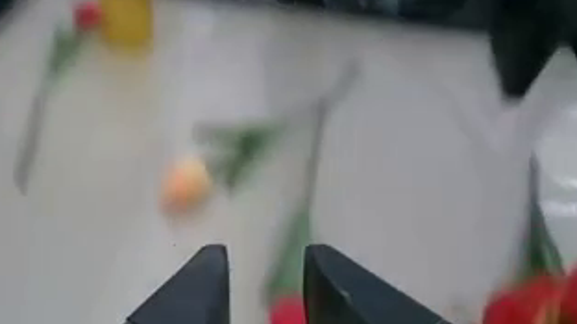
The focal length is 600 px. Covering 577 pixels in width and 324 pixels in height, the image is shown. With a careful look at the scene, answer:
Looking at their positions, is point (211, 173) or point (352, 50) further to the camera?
point (352, 50)

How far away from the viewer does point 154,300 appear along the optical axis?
8.0 cm

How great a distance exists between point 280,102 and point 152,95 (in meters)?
0.141

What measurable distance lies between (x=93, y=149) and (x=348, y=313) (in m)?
0.525

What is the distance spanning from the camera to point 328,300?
0.089 metres

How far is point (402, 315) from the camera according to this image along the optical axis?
7.9cm

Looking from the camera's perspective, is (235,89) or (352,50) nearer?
(235,89)

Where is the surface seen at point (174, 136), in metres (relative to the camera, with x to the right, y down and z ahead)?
(-0.117, -0.026, 0.599)

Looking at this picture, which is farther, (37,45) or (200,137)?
(37,45)

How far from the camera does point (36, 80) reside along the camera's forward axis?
2.087 feet

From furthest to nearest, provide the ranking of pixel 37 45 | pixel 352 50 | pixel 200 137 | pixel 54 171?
pixel 352 50
pixel 37 45
pixel 200 137
pixel 54 171

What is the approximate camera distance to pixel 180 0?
82.7 centimetres

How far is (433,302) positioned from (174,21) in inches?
19.40

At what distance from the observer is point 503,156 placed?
654 mm

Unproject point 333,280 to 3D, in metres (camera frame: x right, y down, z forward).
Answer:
(0.006, 0.018, 0.090)

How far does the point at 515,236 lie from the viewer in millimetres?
562

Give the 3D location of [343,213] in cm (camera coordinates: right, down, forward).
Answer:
(4.7, 4.7, 55.1)

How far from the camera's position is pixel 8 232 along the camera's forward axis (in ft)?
1.539

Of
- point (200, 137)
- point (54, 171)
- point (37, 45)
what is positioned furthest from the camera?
point (37, 45)

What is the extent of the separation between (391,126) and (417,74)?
124mm

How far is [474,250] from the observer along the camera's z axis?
0.539 meters

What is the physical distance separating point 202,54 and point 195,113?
121 mm

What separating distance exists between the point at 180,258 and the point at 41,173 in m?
0.162
